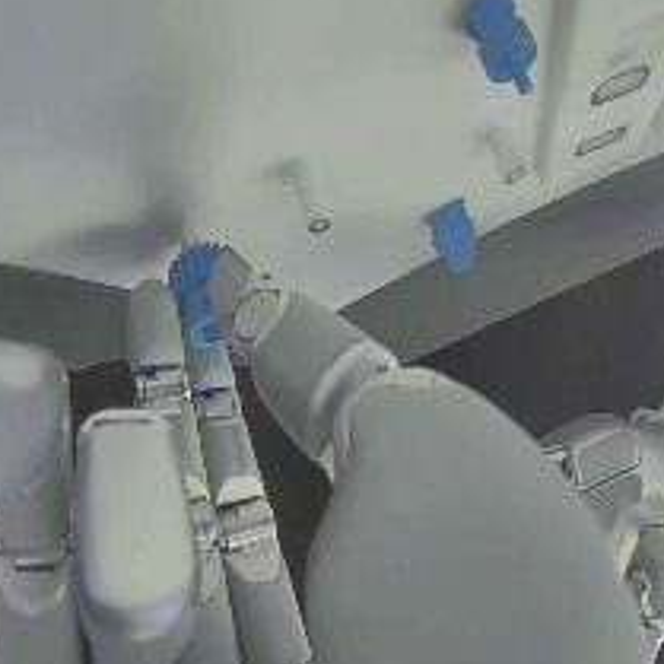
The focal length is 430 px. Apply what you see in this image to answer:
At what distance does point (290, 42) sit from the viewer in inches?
3.69

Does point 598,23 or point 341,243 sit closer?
point 598,23

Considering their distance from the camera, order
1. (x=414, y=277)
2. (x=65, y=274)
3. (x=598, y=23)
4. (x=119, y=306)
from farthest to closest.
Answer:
(x=414, y=277) → (x=119, y=306) → (x=65, y=274) → (x=598, y=23)

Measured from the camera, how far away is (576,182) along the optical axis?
221 mm

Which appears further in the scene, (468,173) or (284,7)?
(468,173)

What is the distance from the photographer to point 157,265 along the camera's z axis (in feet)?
0.506

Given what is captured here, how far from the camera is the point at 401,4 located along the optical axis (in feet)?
0.308

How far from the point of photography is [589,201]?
263 millimetres

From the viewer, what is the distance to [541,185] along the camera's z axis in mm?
211

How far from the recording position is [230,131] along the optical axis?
11.2 cm

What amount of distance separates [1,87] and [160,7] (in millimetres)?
34

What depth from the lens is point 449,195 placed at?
197 millimetres

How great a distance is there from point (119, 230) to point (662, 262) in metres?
0.735

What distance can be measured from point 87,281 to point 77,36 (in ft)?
0.301

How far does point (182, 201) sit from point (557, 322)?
2.086 ft

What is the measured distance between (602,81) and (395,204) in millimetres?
94

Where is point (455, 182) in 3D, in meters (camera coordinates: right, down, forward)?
(0.055, -0.055, 0.187)

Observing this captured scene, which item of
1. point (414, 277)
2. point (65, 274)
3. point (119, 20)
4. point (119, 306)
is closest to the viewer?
point (119, 20)

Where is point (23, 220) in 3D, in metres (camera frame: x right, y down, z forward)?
(-0.085, -0.028, 0.101)

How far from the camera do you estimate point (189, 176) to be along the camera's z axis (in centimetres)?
12.1

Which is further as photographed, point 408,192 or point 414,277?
point 414,277

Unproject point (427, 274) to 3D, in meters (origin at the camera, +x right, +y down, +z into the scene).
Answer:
(0.068, -0.034, 0.306)

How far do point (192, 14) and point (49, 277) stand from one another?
0.095m
